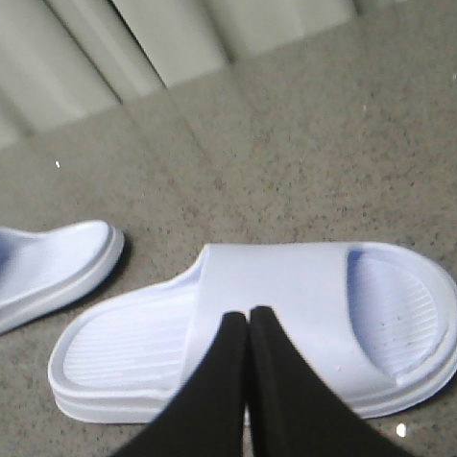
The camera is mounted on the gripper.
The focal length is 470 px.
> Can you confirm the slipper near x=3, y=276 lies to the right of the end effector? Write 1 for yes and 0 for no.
0
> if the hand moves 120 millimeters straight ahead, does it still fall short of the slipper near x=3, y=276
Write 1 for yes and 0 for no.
1
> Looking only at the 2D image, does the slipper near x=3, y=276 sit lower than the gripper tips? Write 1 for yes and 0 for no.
0
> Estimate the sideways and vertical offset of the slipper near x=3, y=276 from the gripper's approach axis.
205 millimeters to the left; 118 millimeters down
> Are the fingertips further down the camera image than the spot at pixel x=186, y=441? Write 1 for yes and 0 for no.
0
